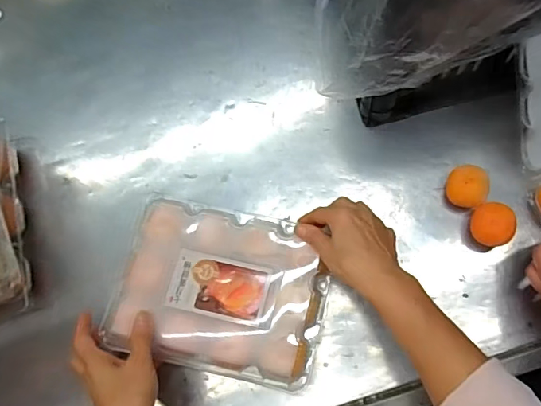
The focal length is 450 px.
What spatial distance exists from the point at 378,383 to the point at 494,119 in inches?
13.43

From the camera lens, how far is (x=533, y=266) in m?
0.427

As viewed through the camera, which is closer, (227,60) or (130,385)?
(130,385)

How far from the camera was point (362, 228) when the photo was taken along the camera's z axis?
0.420 metres

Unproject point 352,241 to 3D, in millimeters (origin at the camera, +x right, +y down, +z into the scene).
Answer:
(77, 36, 413)

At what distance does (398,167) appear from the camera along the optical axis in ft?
1.770

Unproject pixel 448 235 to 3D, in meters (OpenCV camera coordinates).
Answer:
(0.211, 0.038, 0.507)

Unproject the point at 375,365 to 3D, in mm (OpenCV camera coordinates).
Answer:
(117, 179, 479)

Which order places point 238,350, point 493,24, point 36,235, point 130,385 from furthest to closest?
point 36,235, point 238,350, point 130,385, point 493,24

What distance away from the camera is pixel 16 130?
0.603 meters

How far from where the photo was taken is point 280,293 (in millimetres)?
468

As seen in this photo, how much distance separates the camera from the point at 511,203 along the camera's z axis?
509 millimetres

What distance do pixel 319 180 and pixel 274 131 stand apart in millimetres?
84

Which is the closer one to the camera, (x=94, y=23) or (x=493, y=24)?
(x=493, y=24)

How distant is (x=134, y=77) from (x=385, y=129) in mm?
320

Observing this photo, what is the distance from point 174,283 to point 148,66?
0.287 m

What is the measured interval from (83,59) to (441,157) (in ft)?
1.537

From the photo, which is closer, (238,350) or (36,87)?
(238,350)

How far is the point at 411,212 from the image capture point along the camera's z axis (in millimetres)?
518

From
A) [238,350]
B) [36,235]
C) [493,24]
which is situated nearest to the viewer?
[493,24]

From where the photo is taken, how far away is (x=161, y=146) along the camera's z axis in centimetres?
58.4

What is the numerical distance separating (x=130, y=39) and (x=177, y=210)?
256 mm

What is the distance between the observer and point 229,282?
18.78 inches
